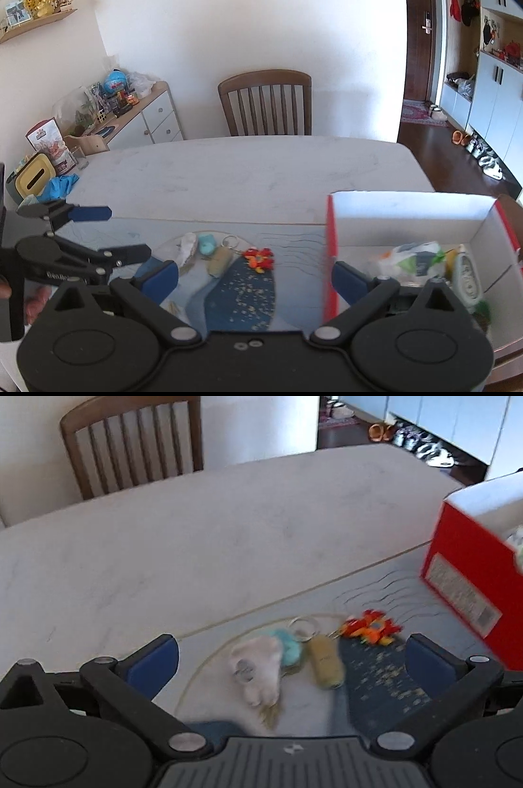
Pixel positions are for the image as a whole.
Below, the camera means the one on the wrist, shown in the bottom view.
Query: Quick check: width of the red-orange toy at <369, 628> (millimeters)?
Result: It's about 50 millimeters across.
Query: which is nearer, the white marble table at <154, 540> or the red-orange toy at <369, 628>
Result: The red-orange toy is closer to the camera.
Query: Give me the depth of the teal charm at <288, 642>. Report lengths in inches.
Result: About 11.7 inches.
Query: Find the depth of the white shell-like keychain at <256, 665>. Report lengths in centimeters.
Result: About 26.7 centimeters from the camera.
